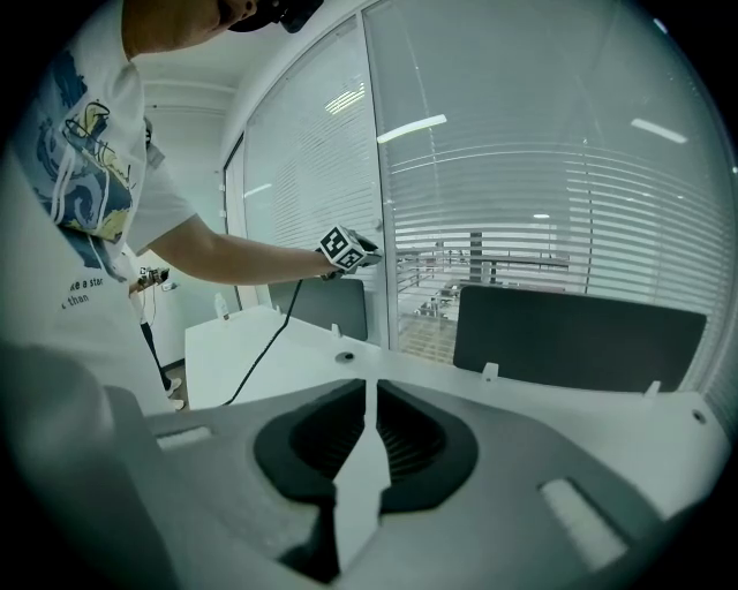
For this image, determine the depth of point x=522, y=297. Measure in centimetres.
31.8
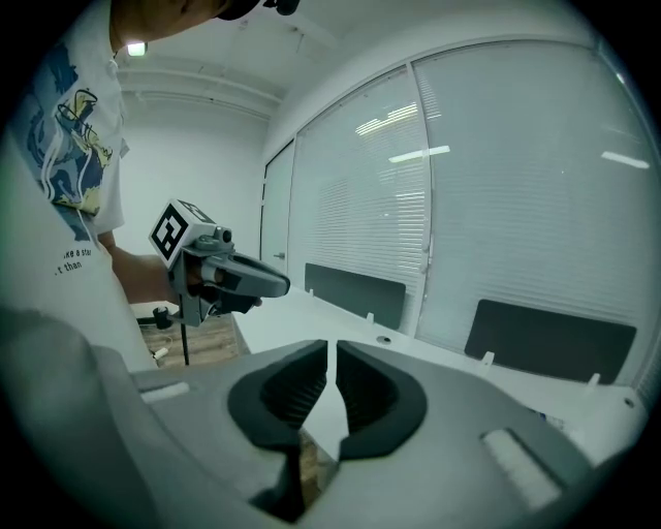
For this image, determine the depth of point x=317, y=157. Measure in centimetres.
112.7
